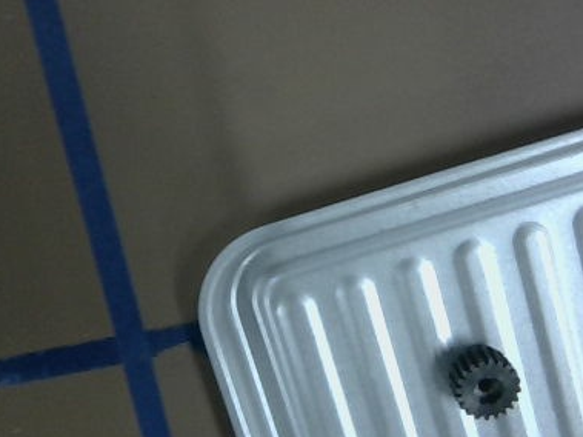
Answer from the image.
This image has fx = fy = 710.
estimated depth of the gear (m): 0.230
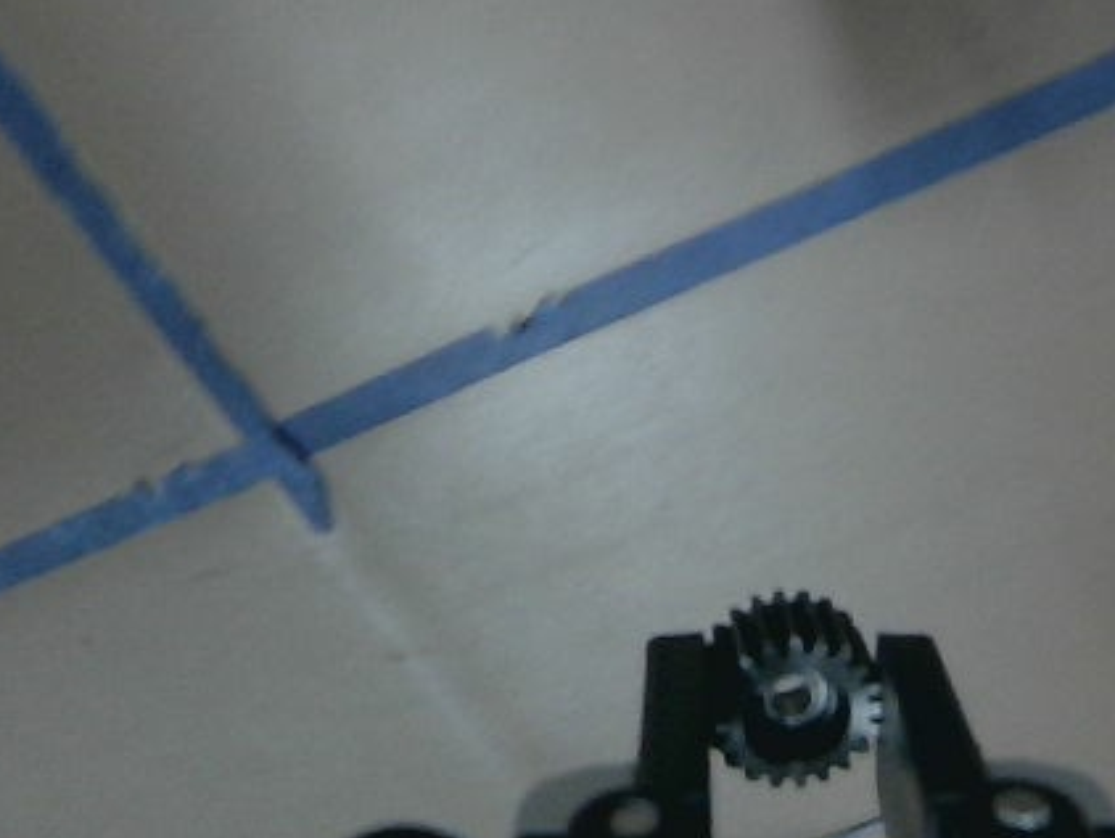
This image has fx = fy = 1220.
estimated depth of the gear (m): 0.146
